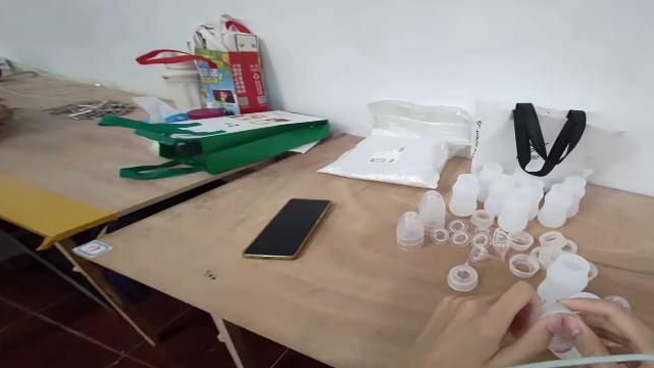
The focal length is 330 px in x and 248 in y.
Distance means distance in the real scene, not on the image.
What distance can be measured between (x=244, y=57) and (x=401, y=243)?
0.77 metres

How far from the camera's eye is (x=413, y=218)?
51.2cm

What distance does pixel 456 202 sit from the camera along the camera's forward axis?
580 mm

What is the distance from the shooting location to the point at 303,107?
1033 mm

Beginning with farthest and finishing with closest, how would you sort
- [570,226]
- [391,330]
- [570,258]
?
[570,226]
[391,330]
[570,258]

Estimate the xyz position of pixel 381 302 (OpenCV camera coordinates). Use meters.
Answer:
(0.074, 0.206, 0.464)

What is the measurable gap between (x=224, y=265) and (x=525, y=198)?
479 mm

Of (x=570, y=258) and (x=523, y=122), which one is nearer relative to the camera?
(x=570, y=258)

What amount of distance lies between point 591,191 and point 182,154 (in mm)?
971

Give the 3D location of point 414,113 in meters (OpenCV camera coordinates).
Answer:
(0.207, -0.231, 0.796)

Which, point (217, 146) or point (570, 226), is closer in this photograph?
point (570, 226)

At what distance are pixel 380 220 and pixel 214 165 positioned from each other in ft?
1.31

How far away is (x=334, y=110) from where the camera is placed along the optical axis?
97.6 centimetres

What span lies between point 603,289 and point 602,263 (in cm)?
6.9

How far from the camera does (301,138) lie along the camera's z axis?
941mm

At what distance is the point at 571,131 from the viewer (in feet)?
1.49

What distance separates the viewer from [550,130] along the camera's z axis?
0.49 m

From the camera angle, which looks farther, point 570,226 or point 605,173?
point 605,173

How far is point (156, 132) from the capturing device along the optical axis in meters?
0.82

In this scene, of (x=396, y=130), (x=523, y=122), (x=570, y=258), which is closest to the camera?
(x=570, y=258)

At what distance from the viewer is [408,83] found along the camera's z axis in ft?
2.48

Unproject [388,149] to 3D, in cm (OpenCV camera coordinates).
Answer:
(13.6, -10.5, 77.5)

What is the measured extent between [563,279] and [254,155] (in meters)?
0.72
